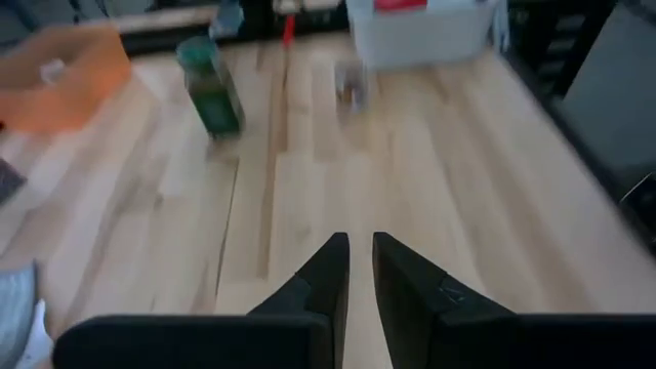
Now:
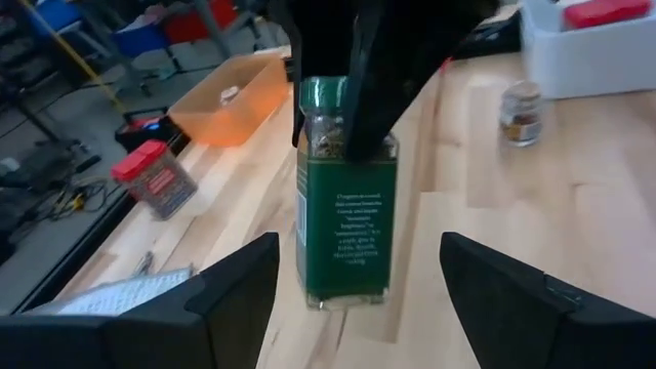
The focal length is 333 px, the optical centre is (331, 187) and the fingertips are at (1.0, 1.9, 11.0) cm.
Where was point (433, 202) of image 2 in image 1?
[287, 162]
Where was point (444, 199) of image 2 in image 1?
[296, 158]
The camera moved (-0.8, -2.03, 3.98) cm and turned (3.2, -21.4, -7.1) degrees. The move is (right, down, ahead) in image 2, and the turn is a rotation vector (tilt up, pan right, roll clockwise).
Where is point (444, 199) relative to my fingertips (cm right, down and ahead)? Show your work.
In image 1: (296, 158)
Lens distortion: small
With the camera's turn undone = (296, 158) rotated by (-3.2, 21.4, 7.1) degrees = (425, 180)
Disparity in x = 425 - 444 = -19 px
Pixels from centre = 425 - 331 = 94 px
Depth = (focal length · move right - pixels from centre · move ahead) / disparity = (333 · (-0.8) - 94 · 3.98) / (-19) = (-266.4 - 374.12) / (-19) = -640.52 / (-19) = 33.7 cm
Right of the camera = (x - centre x) · depth / focal length = (444 - 331) · 33.7 / 333 = 11.4 cm
Down from the camera = (y - centre y) · depth / focal length = (199 - 187) · 33.7 / 333 = 1.2 cm
From the fingertips = (right, down, depth) - fingertips = (11.4, 1.2, 33.7) - (1.0, 1.9, 11.0) = (10.4, -0.7, 22.7) cm
If I closed now, would that point be between the fingertips? no
